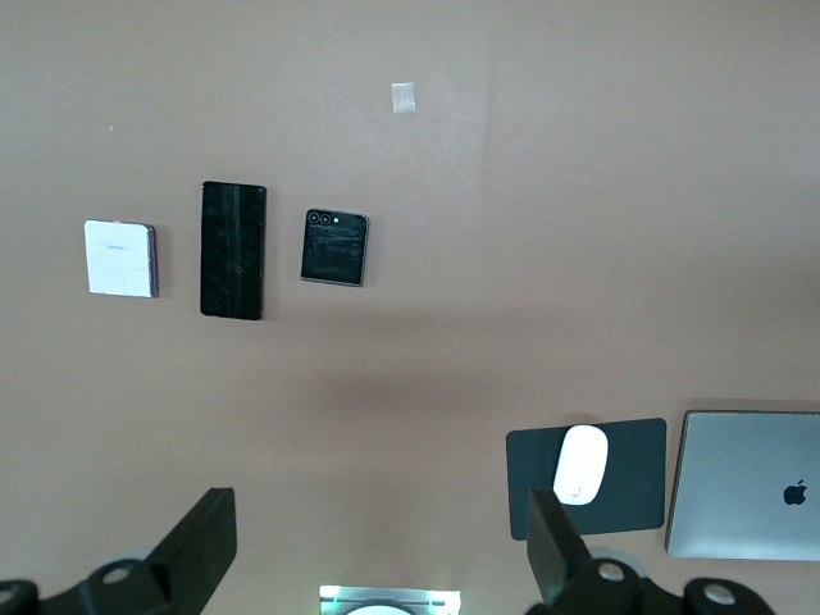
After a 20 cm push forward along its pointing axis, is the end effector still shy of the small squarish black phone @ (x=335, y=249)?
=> yes
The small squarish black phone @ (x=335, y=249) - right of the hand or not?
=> no
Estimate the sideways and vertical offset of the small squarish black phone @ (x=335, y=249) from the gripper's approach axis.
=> left by 8.3 cm; up by 10.0 cm
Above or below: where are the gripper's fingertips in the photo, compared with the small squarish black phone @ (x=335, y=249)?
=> below
